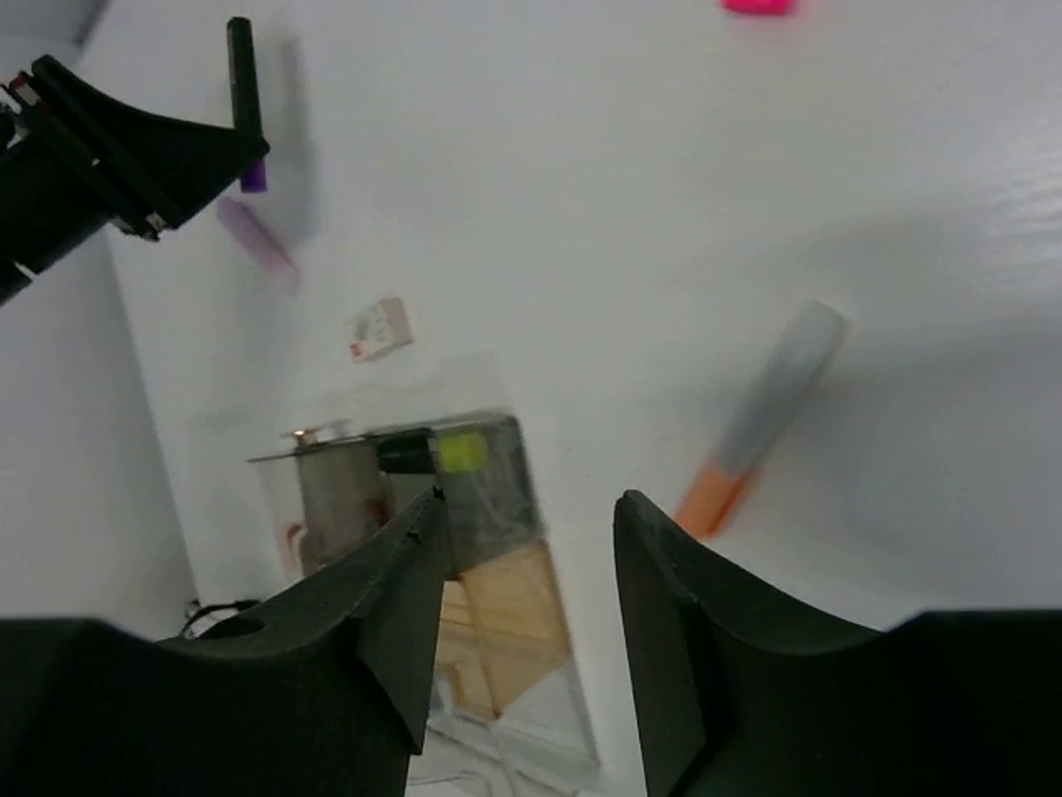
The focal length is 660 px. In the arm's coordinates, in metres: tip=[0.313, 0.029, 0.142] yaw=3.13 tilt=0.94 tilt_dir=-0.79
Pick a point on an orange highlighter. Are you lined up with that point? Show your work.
Orange highlighter: pixel (808, 344)
Where the gripper would land if lowered vertically: (801, 391)
Offset right in the image ≈ 0.000 m
Offset up in the image ≈ 0.019 m
Image right, in the arm's axes = (cos(yaw), sin(yaw)) = (cos(3.13), sin(3.13)) = (-1.000, 0.012)
Image up, in the arm's axes = (-sin(yaw), cos(yaw)) = (-0.012, -1.000)
Move = offset right × image right + offset up × image up = 0.000 × (-1.000, 0.012) + 0.019 × (-0.012, -1.000) = (0.000, -0.019) m
New position = tip + move = (0.313, 0.029) + (0.000, -0.019) = (0.313, 0.010) m
Length of the move = √(0.000² + (-0.019)²) = 0.019 m
Lined up (within 0.02 m)? 0.019 < 0.02, so yes
